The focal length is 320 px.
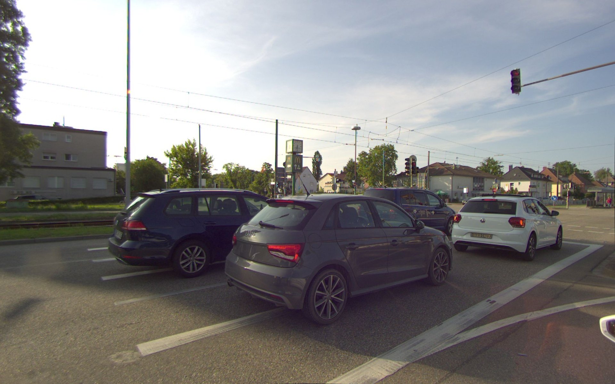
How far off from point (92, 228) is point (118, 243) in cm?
577

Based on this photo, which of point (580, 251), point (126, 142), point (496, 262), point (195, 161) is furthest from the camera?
point (195, 161)

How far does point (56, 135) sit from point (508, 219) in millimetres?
63779

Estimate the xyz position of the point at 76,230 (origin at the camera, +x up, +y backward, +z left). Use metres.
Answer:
(-0.99, -8.88, 6.58)

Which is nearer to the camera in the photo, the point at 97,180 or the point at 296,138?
the point at 296,138

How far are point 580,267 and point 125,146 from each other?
42.7 feet

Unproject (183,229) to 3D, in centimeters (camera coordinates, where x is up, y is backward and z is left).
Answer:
(-56, -521, 210)

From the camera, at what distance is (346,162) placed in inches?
2952

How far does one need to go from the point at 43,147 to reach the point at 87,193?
14834mm

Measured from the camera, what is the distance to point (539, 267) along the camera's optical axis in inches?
242

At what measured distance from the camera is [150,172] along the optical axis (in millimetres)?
47258

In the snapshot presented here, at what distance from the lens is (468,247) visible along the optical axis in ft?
25.9

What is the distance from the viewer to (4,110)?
29.6 meters

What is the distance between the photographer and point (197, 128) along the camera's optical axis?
46.1 meters

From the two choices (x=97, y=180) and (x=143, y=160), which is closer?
(x=143, y=160)

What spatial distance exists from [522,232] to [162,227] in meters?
7.31

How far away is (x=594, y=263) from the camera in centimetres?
666

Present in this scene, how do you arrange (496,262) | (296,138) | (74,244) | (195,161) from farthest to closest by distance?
(195,161), (296,138), (74,244), (496,262)

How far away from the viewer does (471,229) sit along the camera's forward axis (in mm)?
7575

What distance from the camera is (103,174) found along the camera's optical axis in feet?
176

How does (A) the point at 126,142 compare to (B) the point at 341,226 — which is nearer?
(B) the point at 341,226

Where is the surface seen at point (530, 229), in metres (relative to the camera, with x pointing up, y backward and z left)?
(-0.81, -7.43, -5.21)

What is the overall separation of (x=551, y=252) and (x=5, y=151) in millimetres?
41535
